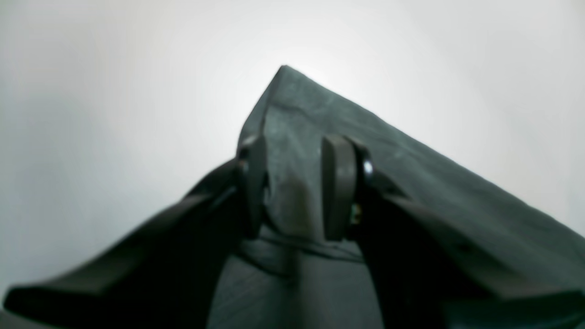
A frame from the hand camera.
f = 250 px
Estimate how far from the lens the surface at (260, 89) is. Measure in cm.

approximately 17.3 cm

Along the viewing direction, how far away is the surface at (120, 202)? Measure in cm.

approximately 14.8 cm

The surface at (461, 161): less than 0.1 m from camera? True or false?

false

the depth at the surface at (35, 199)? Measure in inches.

approximately 5.5 in

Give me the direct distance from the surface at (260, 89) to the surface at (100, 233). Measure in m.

approximately 0.132 m

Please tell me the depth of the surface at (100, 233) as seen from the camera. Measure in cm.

approximately 14.4 cm

